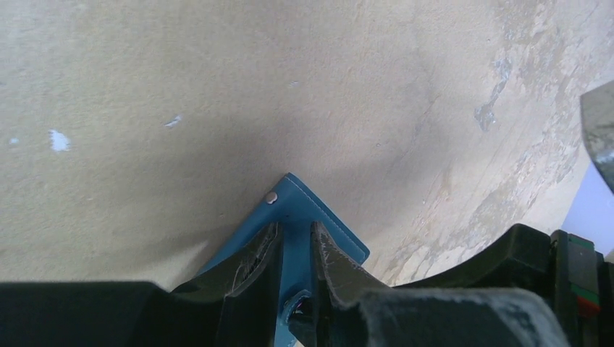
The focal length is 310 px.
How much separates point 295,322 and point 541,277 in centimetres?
11.3

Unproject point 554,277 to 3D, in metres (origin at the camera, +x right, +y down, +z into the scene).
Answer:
(0.071, 0.030, 0.089)

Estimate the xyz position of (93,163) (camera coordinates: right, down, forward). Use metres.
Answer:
(-0.078, -0.005, 0.110)

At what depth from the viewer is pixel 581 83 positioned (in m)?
0.34

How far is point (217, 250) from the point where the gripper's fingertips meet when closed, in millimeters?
40

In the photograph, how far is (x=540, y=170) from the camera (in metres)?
0.36

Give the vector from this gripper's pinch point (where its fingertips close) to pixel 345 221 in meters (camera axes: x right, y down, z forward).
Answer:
(0.029, 0.004, 0.051)

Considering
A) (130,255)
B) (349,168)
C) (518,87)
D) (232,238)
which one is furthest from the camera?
(518,87)

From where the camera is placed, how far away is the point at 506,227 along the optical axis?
36.4 centimetres

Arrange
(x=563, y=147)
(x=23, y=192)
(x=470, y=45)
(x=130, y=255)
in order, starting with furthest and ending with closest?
(x=563, y=147), (x=470, y=45), (x=130, y=255), (x=23, y=192)

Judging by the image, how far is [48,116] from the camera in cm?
9.9

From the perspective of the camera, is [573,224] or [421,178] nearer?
[421,178]

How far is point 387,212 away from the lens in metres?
0.22

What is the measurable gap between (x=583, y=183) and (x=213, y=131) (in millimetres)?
591

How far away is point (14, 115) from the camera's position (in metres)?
0.09

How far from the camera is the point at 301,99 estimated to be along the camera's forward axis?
14.9 centimetres

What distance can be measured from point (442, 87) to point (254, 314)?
0.628 ft

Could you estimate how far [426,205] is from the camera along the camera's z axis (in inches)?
9.71

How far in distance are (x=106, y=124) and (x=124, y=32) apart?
3.2 centimetres

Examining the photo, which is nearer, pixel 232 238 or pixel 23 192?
pixel 23 192

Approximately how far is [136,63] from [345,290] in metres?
0.10

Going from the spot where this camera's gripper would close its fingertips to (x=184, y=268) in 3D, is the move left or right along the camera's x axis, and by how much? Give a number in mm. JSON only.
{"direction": "left", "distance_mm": 52}

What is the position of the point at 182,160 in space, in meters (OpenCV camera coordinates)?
(-0.053, -0.007, 0.128)

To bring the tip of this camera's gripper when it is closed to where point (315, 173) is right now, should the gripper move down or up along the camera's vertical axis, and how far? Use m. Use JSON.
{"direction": "up", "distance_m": 0.027}

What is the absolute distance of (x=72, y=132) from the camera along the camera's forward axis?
0.341 feet

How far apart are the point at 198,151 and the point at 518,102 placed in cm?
27.8

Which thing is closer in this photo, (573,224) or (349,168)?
(349,168)
